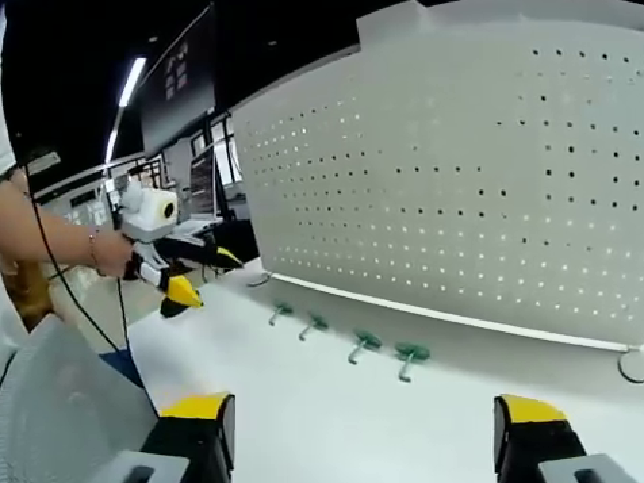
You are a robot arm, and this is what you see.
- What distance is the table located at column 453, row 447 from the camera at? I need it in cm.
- Roughly 17.8 cm.
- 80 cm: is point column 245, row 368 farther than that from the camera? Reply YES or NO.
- NO.
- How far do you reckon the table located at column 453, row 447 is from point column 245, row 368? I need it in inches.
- Just about 10.7 in.
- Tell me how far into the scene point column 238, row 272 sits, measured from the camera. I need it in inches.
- The camera is 28.3 in from point column 238, row 272.
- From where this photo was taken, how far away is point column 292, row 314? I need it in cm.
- The camera is 46.1 cm from point column 292, row 314.
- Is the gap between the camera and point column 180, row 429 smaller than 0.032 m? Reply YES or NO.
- NO.
